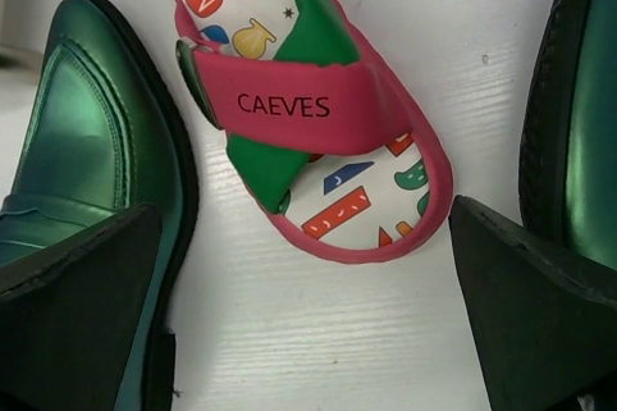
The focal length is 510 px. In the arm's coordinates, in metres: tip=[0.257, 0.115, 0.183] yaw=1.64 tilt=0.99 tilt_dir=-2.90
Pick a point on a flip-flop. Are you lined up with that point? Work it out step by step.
Flip-flop: at (337, 153)
Going straight down, the gripper lands at: (376, 204)
Offset right in the picture ≈ -0.009 m
Offset up in the picture ≈ 0.025 m
Picture right, in the arm's axes = (cos(yaw), sin(yaw)) = (cos(1.64), sin(1.64)) = (-0.069, 0.998)
Picture up, in the arm's axes = (-sin(yaw), cos(yaw)) = (-0.998, -0.069)
Move = offset right × picture right + offset up × picture up = -0.009 × (-0.069, 0.998) + 0.025 × (-0.998, -0.069) = (-0.024, -0.011) m
Target = tip + move = (0.257, 0.115) + (-0.024, -0.011) = (0.233, 0.104) m
Distance to move = √((-0.024)² + (-0.011)²) = 0.026 m
Lined up (within 0.02 m)? 0.026 ≥ 0.02, so no
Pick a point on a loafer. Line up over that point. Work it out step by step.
Loafer: at (106, 149)
Going straight down, the gripper lands at: (376, 204)
Offset right in the picture ≈ -0.155 m
Offset up in the picture ≈ 0.035 m
Picture right, in the arm's axes = (cos(yaw), sin(yaw)) = (cos(1.64), sin(1.64)) = (-0.069, 0.998)
Picture up, in the arm's axes = (-sin(yaw), cos(yaw)) = (-0.998, -0.069)
Move = offset right × picture right + offset up × picture up = -0.155 × (-0.069, 0.998) + 0.035 × (-0.998, -0.069) = (-0.024, -0.157) m
Target = tip + move = (0.257, 0.115) + (-0.024, -0.157) = (0.233, -0.042) m
Distance to move = √((-0.024)² + (-0.157)²) = 0.159 m
Already lined up (within 0.02 m)? 0.159 ≥ 0.02, so no
